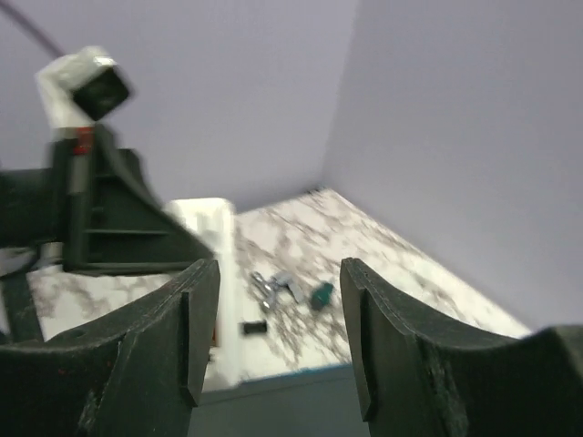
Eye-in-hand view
Operator: distance camera the remote seen at <209, 227>
Answer in cm.
Robot: 25.0
Operator: For this image, determine the depth of point <272, 136>. Answer in cm.
Robot: 81.2
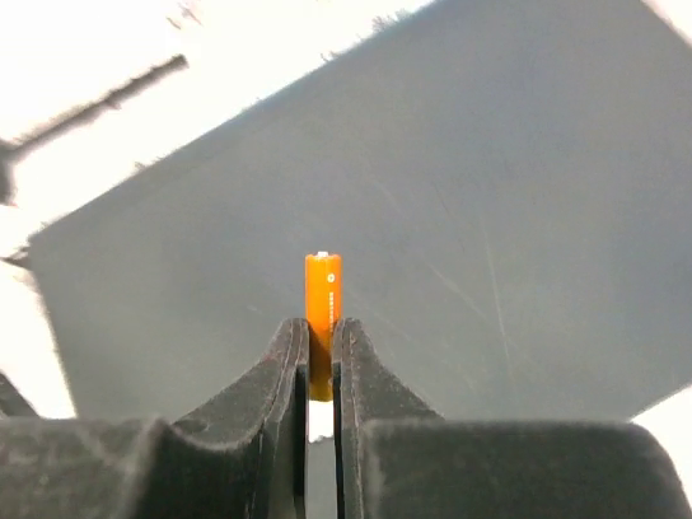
Operator: distance camera the slab seen at <472, 199>
Answer in cm.
Robot: 29.2
Operator: For this image, determine the depth of point <87, 173>. Answer in cm.
Robot: 40.7
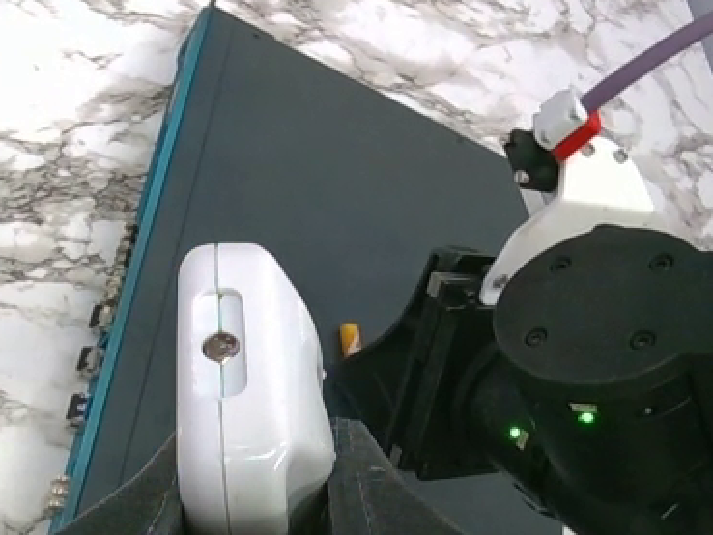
Operator: distance camera the white remote control seen at <250, 383>
Answer in cm.
Robot: 9.9
Operator: For this image, determine the depth of point <447, 441>. Answer in cm.
Robot: 31.6
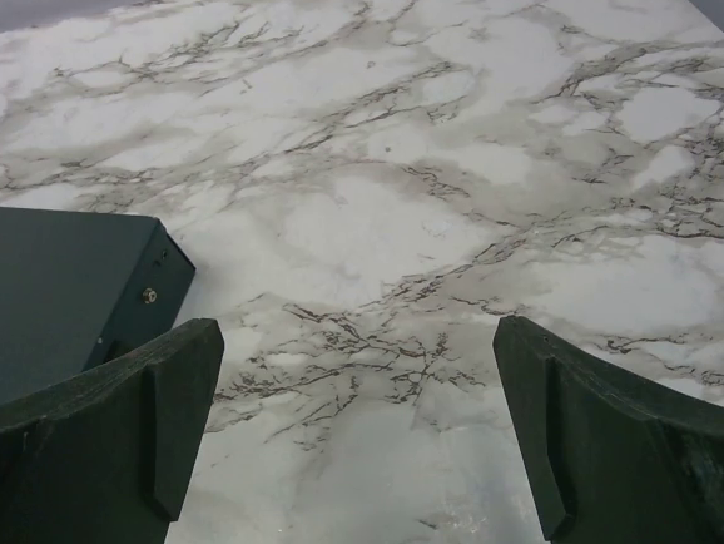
Operator: distance camera the dark grey slab seen at <48, 288>
Answer in cm.
Robot: 20.9
Operator: For this image, determine the depth of point <573, 10>. Answer in cm.
Robot: 33.7
